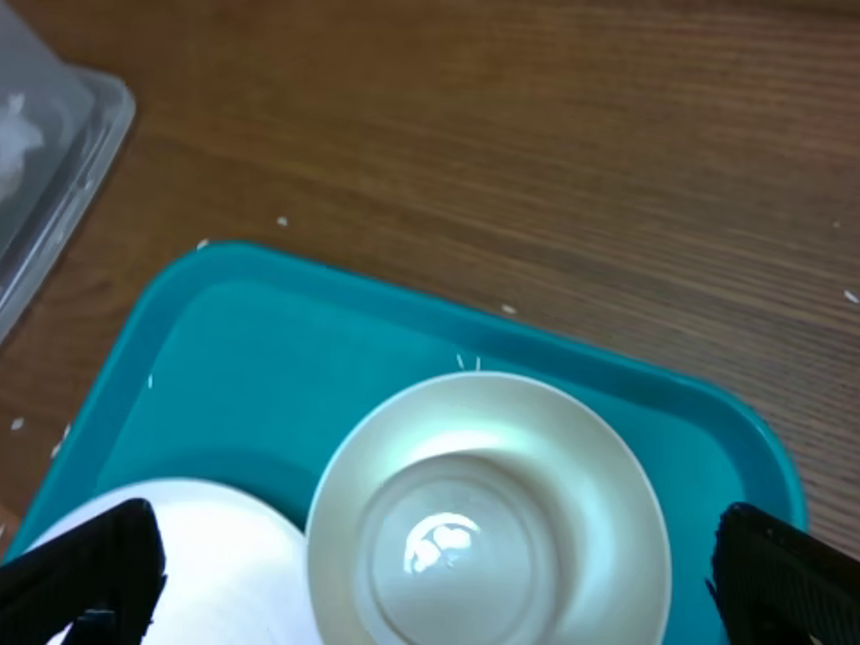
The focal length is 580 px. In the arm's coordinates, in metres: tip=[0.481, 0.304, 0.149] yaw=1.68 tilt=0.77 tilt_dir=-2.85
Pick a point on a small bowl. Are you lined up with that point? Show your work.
Small bowl: at (486, 527)
Spot straight below the gripper: (475, 528)
Gap right in the image ≈ 0.003 m
Gap up in the image ≈ 0.001 m
Image right, in the arm's axes = (cos(yaw), sin(yaw)) = (cos(1.68), sin(1.68)) = (-0.109, 0.994)
Image up, in the arm's axes = (-sin(yaw), cos(yaw)) = (-0.994, -0.109)
Move = gap right × image right + gap up × image up = 0.003 × (-0.109, 0.994) + 0.001 × (-0.994, -0.109) = (-0.001, 0.003) m
Goal = tip + move = (0.481, 0.304) + (-0.001, 0.003) = (0.480, 0.307) m
Length of the move = √((-0.001)² + 0.003²) = 0.003 m
Lined up (within 0.02 m)? 0.003 < 0.02, so yes
